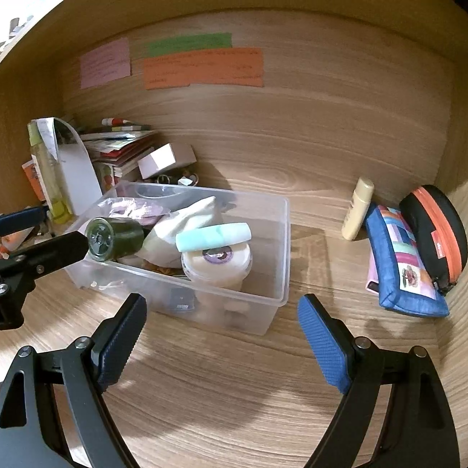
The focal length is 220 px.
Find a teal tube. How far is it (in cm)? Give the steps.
Pixel: (212, 236)
Endpoints: (176, 243), (250, 230)
Size in pixels = √((250 - 176)² + (243 - 230)²) = 75 px
Real size ≈ 7.0 cm
Depth = focal length · real size / size in pixels = 220 · 7.0 / 75 = 20.5 cm
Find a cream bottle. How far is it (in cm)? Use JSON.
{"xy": [357, 208], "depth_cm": 27.8}
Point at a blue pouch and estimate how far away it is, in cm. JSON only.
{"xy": [403, 266], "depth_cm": 18.9}
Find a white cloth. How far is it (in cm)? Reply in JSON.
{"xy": [181, 226], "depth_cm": 22.0}
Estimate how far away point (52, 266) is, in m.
0.094
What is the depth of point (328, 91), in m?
0.235
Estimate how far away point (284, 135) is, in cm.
30.1
